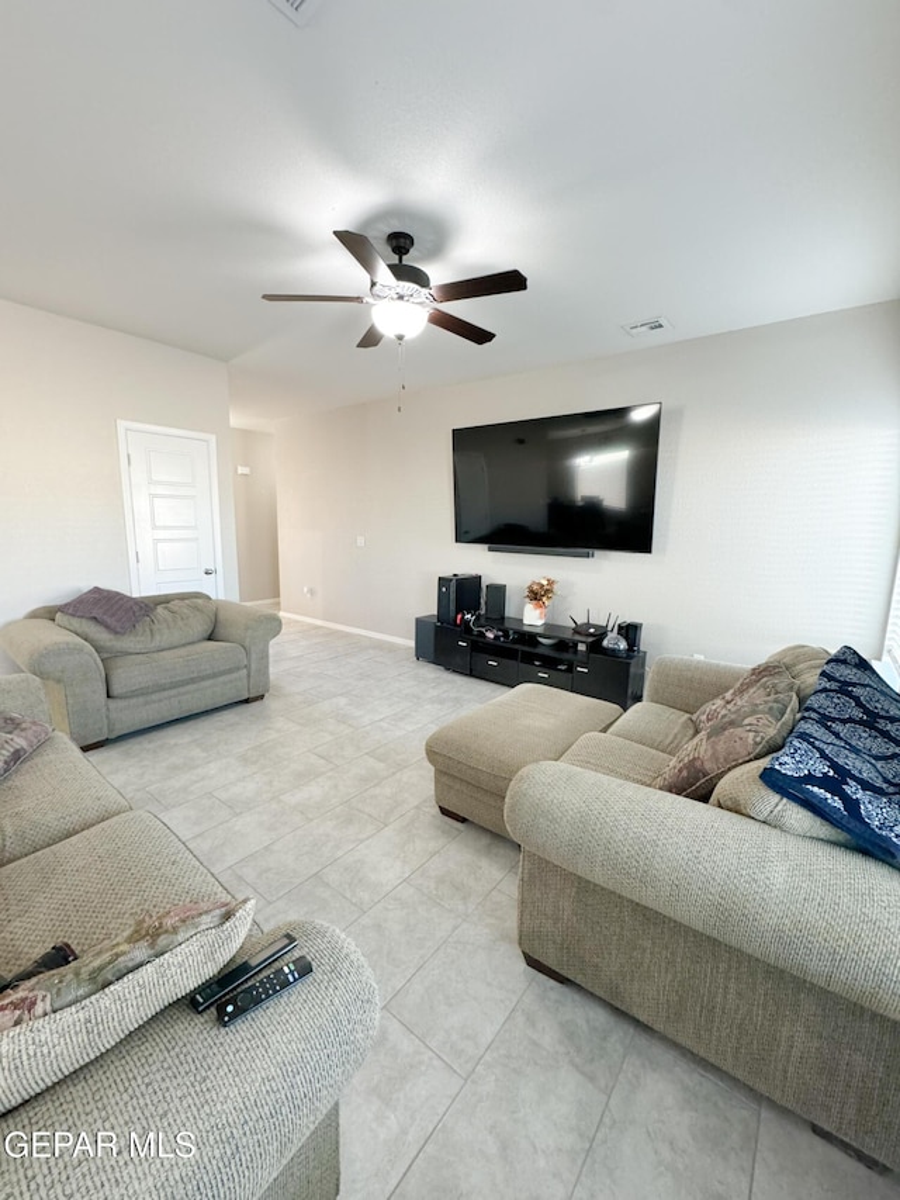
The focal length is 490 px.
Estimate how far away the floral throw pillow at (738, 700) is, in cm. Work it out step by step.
Edges: (692, 719), (792, 676)
Physical size ≈ 40.7 cm
Size in pixels = √((792 - 692)² + (719 - 676)²) = 109 px
Depth = focal length · physical size / size in pixels = 490 · 40.7 / 109 = 183.0 cm
